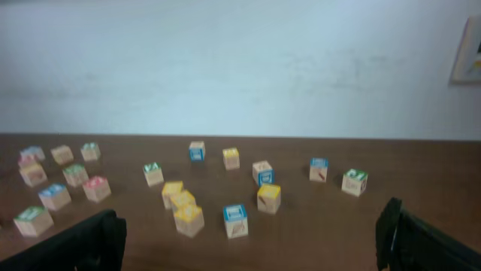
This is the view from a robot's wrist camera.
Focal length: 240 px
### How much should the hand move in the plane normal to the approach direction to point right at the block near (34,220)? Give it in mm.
left: 310 millimeters; down: 199 millimeters

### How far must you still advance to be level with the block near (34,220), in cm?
20.4 centimeters

